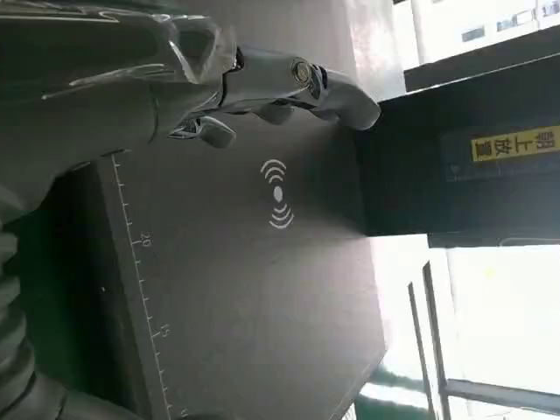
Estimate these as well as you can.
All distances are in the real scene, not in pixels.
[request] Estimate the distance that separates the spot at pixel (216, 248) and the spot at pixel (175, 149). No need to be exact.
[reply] 6 cm
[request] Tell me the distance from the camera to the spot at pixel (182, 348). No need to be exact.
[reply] 20 cm
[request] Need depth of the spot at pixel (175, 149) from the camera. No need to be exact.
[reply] 21 cm
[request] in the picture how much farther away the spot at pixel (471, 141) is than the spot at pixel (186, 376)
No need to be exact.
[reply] 15 cm
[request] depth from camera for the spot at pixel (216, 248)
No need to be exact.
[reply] 23 cm
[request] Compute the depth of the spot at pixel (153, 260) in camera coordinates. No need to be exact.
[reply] 19 cm
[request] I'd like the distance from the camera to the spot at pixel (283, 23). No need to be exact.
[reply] 33 cm
